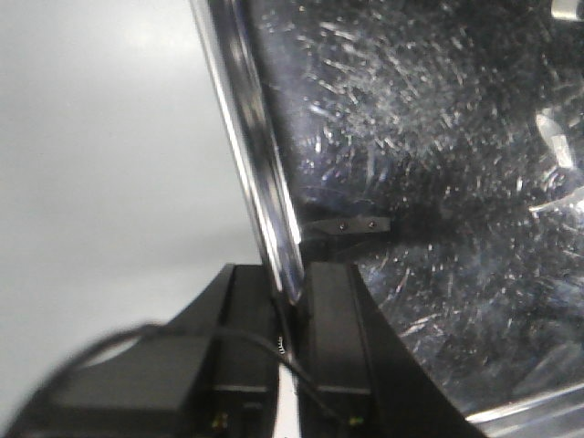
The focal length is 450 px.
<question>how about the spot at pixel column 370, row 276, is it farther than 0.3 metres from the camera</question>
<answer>nope</answer>
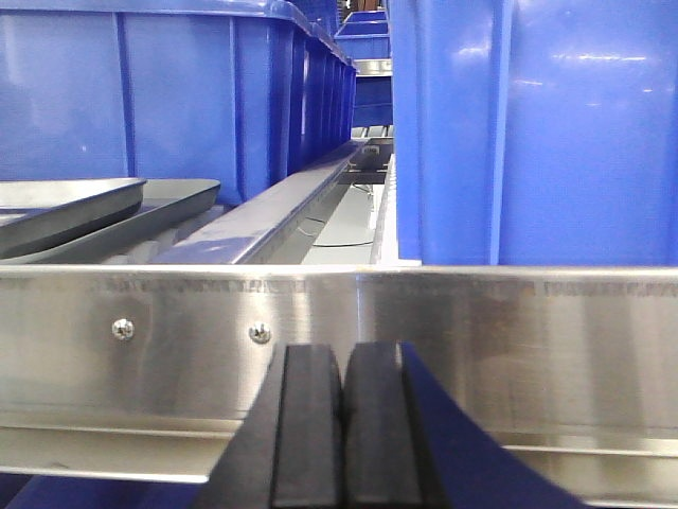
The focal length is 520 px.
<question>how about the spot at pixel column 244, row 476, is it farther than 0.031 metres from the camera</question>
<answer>yep</answer>
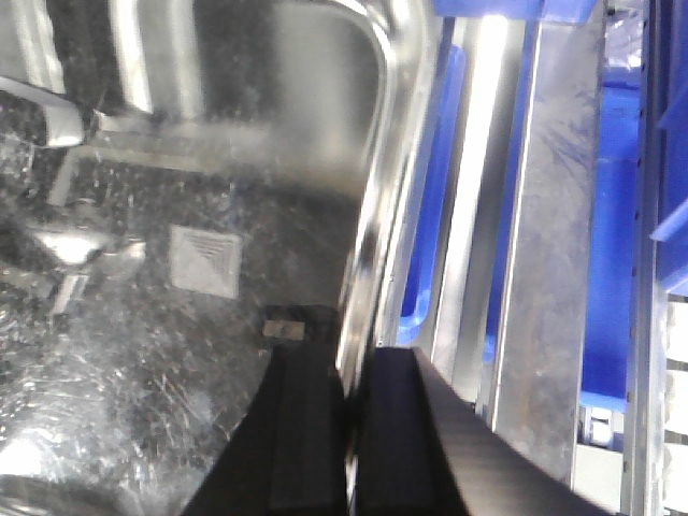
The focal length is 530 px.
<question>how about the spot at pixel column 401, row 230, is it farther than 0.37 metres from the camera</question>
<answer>nope</answer>
